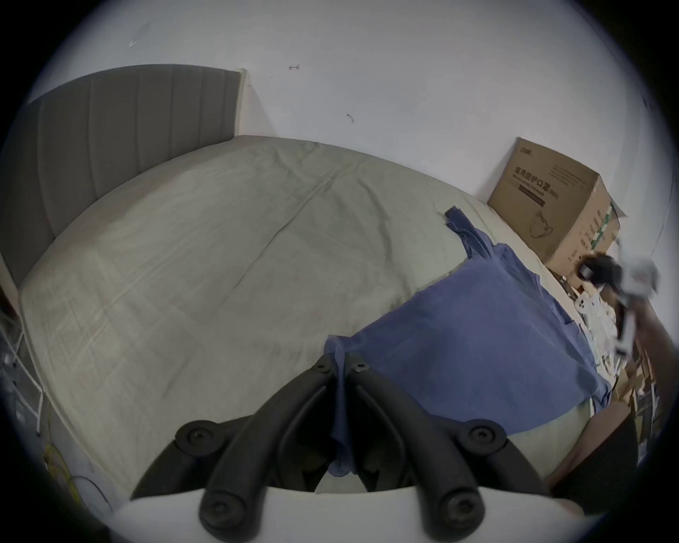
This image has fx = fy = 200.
What's the depth to the spot at pixel x=432, y=270? In cm, please. Return JSON.
Answer: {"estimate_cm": 26.7}
Can you see whether the spot at pixel x=183, y=326 or the spot at pixel x=469, y=303 is farther from the camera? Return JSON.
Answer: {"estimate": "spot at pixel x=469, y=303"}
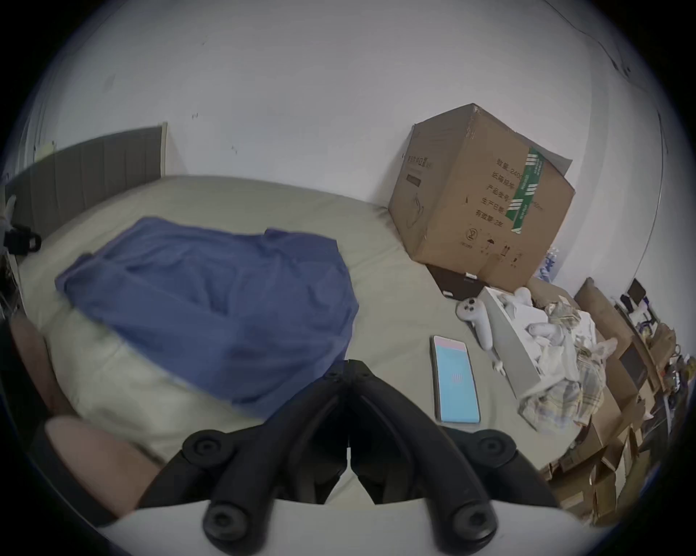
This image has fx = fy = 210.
What's the depth to the spot at pixel x=214, y=196? In cm, please. Return JSON.
Answer: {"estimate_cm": 65.0}
Can you see whether the spot at pixel x=289, y=449 or the spot at pixel x=317, y=241 is farther from the camera? Return JSON.
Answer: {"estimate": "spot at pixel x=317, y=241"}
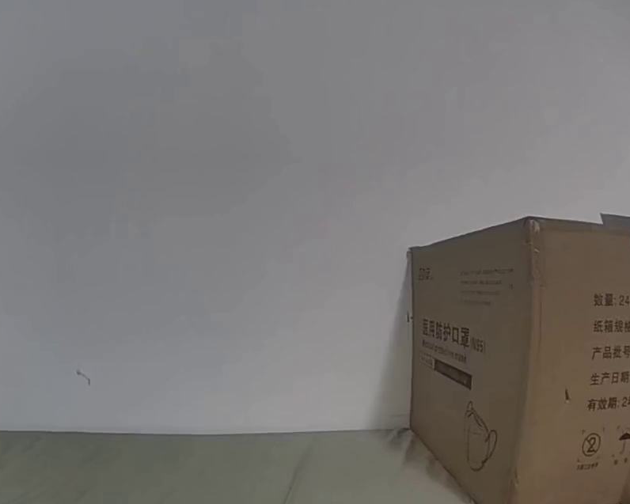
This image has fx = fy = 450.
What's the depth to the spot at pixel x=450, y=9? In cm, please. Return JSON.
Answer: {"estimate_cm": 130.1}
Can you see whether the spot at pixel x=455, y=438 or the spot at pixel x=1, y=233 is farther from the camera? Return JSON.
Answer: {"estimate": "spot at pixel x=1, y=233"}
